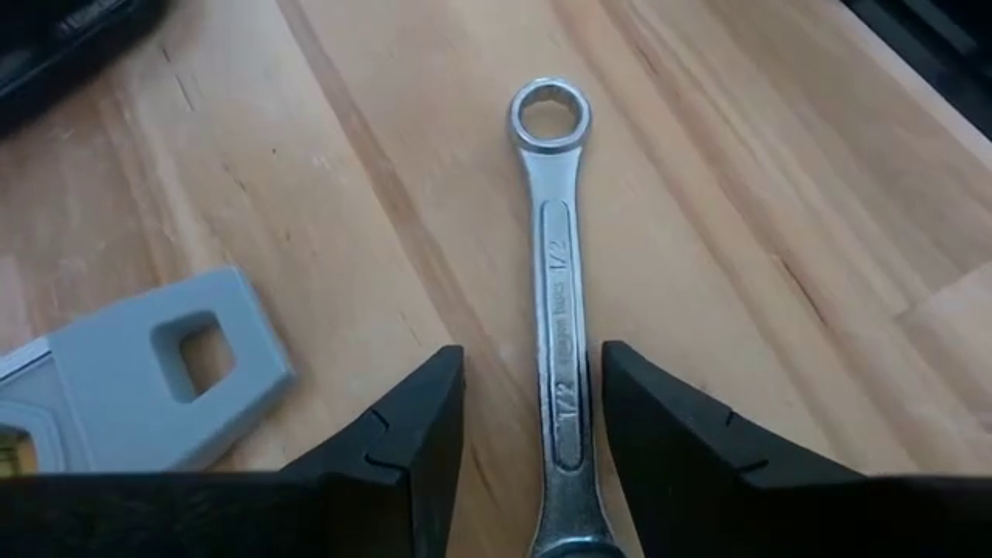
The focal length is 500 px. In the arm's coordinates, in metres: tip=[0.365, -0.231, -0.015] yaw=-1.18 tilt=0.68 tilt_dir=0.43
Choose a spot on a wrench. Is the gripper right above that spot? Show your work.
Wrench: at (574, 535)
Spot straight below the gripper: (546, 371)
Gap right in the picture: about 0.004 m
Gap up in the picture: about -0.032 m
Picture right, in the arm's axes = (cos(yaw), sin(yaw)) = (cos(-1.18), sin(-1.18)) = (0.381, -0.925)
Picture up, in the arm's axes = (-sin(yaw), cos(yaw)) = (0.925, 0.381)
Move = gap right * picture right + gap up * picture up = 0.004 * (0.381, -0.925) + (-0.032) * (0.925, 0.381) = (-0.028, -0.016) m
New position = tip + move = (0.365, -0.231) + (-0.028, -0.016) = (0.337, -0.247) m
Length of the move = sqrt((-0.028)^2 + (-0.016)^2) = 0.032 m
Lined up (within 0.02 m)? 0.032 >= 0.02, so no
